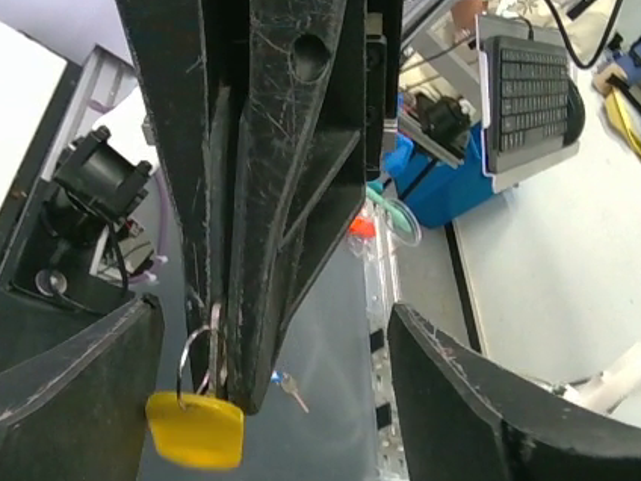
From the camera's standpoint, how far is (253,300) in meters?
0.130

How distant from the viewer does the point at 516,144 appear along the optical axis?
693 mm

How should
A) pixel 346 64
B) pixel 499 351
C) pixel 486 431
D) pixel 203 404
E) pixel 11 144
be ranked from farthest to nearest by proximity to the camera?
pixel 499 351, pixel 11 144, pixel 346 64, pixel 203 404, pixel 486 431

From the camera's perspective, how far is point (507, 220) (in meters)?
2.837

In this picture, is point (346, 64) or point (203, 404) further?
point (346, 64)

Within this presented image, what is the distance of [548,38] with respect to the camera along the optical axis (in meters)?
0.771

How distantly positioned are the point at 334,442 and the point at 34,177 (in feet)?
1.542

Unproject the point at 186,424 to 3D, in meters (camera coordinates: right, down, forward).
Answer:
(-0.028, 0.039, 0.124)

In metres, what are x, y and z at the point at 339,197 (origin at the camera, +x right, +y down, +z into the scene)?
(0.005, -0.013, 0.177)

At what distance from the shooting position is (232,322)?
0.423 feet

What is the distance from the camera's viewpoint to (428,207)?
290.2 cm

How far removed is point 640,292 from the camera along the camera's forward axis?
2.220 metres

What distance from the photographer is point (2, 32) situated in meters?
0.705

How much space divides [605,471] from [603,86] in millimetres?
3051

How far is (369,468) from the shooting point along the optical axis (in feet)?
2.473

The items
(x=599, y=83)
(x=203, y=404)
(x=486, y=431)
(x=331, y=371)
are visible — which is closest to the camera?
(x=486, y=431)

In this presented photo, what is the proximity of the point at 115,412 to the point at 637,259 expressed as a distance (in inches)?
98.21

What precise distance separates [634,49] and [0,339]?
2.984 m

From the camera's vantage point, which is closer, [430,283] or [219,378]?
[219,378]

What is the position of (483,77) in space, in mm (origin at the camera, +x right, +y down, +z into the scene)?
(171, -172, 637)

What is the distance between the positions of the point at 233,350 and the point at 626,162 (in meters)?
2.697

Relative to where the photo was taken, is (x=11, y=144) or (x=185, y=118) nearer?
(x=185, y=118)

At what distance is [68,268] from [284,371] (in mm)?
291
